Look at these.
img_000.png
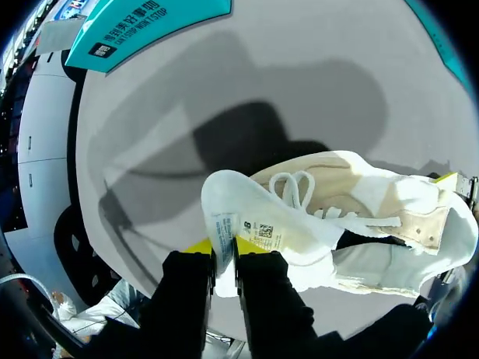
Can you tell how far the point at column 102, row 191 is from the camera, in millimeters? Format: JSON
{"answer_mm": 309}
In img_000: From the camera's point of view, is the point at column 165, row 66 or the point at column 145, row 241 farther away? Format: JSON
{"answer": "point at column 145, row 241"}
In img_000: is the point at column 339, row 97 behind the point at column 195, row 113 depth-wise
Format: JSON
{"answer": false}
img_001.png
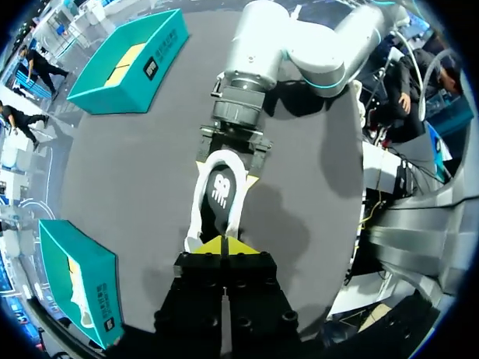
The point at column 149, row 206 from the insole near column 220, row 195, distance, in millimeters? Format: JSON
{"answer_mm": 184}
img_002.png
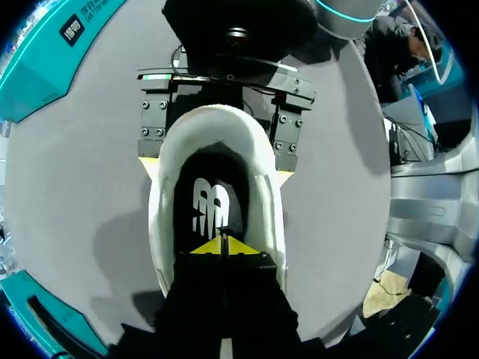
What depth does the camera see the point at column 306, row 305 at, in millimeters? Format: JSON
{"answer_mm": 192}
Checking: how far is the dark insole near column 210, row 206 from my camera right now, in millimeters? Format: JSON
{"answer_mm": 126}
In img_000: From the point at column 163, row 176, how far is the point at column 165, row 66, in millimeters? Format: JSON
{"answer_mm": 178}
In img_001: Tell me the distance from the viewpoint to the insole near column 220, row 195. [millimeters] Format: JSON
{"answer_mm": 305}
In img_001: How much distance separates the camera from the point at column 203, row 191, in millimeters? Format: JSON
{"answer_mm": 290}
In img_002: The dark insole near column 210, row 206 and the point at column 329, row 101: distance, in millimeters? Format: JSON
{"answer_mm": 226}
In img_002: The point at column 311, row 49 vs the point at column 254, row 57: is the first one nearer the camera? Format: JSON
{"answer": false}
